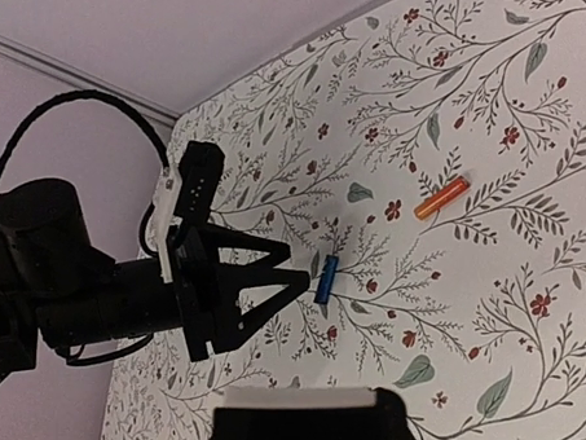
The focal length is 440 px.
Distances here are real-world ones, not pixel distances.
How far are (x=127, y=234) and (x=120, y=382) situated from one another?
0.295 m

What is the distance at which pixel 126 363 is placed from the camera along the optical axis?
714mm

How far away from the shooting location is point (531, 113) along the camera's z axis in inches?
10.06

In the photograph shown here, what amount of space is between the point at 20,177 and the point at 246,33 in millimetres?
520

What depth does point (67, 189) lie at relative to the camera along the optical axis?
0.261 meters

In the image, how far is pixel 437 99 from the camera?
1.073 feet

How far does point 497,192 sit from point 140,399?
0.599 metres

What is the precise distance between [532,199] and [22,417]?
0.906 meters

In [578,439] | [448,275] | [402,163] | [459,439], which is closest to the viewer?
[578,439]

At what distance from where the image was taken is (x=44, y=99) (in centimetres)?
76.5

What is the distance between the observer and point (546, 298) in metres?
0.219

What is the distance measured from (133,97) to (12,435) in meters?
0.732

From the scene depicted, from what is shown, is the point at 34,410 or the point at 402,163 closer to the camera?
the point at 402,163

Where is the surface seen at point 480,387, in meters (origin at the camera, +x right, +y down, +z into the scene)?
(0.111, 0.102, 0.236)

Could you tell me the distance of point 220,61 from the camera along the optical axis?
2.159 ft

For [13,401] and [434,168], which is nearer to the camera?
[434,168]

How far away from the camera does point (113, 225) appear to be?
0.840 meters

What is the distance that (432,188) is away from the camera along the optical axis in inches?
12.22

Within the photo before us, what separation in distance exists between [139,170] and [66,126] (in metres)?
0.179

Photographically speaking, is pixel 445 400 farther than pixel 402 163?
No

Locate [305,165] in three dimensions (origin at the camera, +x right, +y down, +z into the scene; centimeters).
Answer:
(1.3, -5.6, 44.8)

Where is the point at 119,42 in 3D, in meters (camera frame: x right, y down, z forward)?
(-0.290, -0.290, 0.653)

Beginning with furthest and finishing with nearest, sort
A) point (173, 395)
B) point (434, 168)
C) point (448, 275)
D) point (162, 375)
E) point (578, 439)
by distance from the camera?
1. point (162, 375)
2. point (173, 395)
3. point (434, 168)
4. point (448, 275)
5. point (578, 439)
